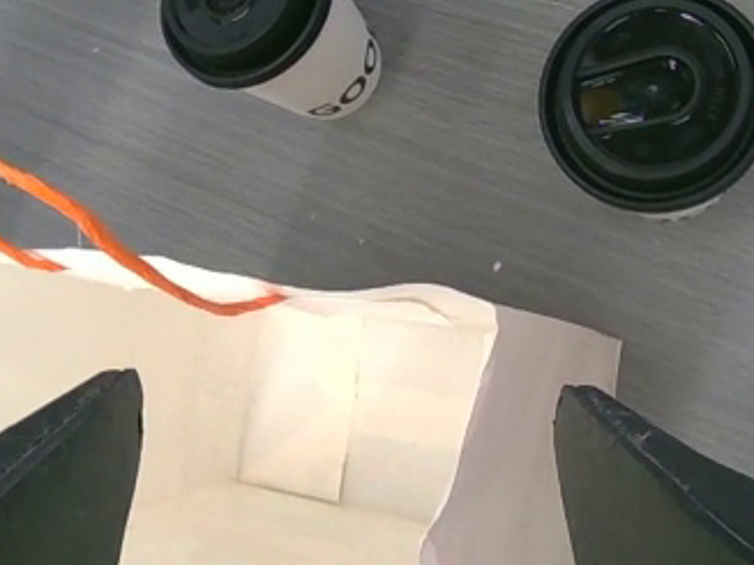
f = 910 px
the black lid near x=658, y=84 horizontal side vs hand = right
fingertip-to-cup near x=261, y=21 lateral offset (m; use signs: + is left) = +0.044
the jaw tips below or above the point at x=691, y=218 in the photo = below
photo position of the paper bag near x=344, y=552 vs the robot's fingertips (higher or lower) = lower
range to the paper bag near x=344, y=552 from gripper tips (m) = 0.290
